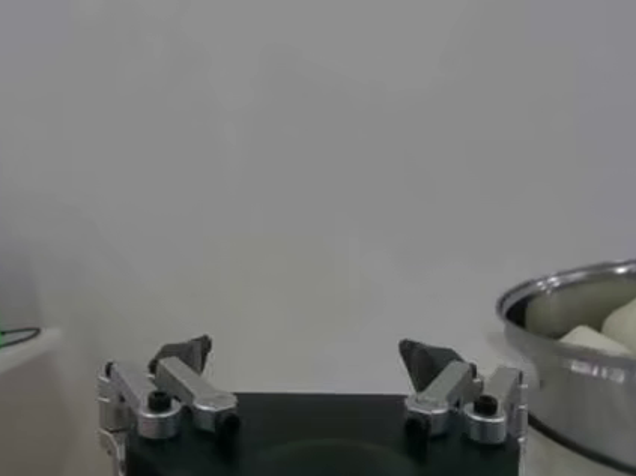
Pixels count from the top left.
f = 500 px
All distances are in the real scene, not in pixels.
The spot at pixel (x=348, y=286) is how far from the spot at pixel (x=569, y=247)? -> 30.7 cm
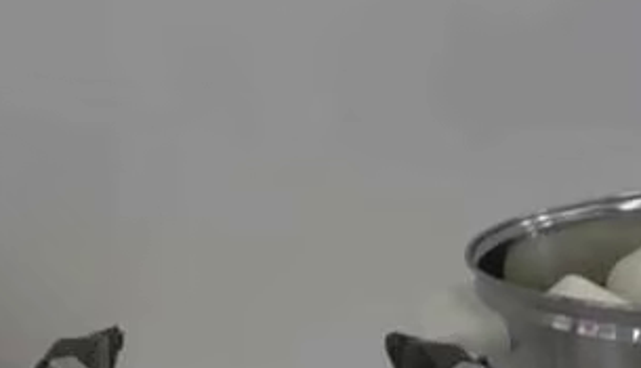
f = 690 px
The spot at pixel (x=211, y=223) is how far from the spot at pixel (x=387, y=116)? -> 23.1 cm
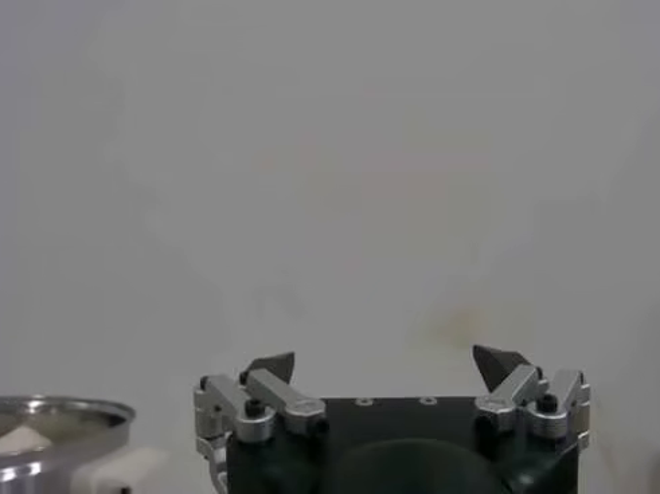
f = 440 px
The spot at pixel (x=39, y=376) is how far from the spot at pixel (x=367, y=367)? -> 54.3 cm
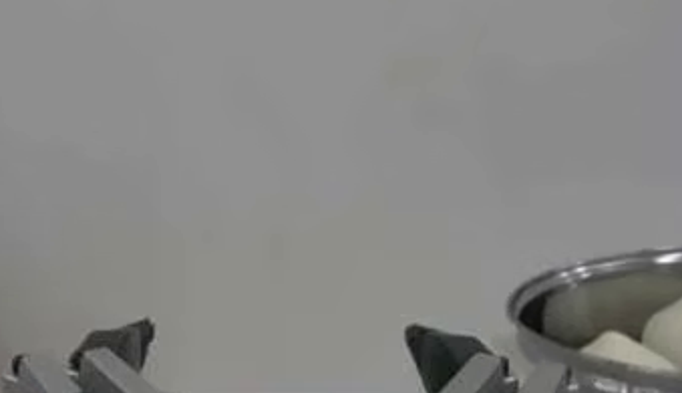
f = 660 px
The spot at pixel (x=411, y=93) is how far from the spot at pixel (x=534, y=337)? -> 38.3 cm
